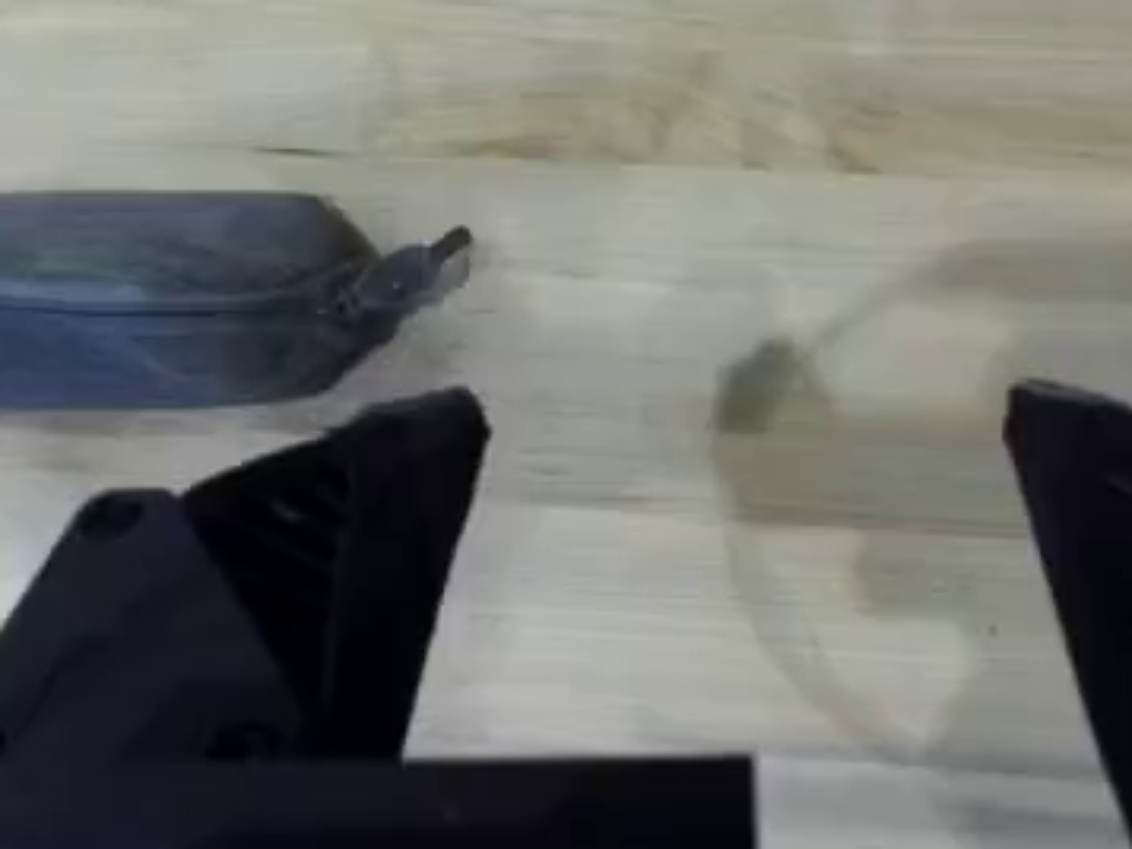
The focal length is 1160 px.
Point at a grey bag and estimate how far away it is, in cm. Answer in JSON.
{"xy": [36, 302], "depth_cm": 37.4}
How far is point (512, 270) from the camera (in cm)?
45.6
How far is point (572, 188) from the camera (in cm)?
45.5
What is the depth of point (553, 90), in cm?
45.6
